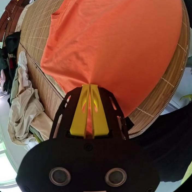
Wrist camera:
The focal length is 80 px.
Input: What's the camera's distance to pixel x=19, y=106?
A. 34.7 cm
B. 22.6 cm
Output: A
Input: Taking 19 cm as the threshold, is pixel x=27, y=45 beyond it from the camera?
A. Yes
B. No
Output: A
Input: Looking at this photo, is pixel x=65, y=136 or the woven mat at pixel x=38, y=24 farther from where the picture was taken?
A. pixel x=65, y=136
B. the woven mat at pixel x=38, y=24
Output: B
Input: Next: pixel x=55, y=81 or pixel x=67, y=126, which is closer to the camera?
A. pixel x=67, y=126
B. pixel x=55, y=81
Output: A
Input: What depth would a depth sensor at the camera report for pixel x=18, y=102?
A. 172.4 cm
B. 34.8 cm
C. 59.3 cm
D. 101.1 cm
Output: B
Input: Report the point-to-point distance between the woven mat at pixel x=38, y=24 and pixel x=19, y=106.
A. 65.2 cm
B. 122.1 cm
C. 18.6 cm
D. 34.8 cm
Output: A
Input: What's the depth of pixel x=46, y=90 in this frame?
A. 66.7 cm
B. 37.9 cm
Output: B
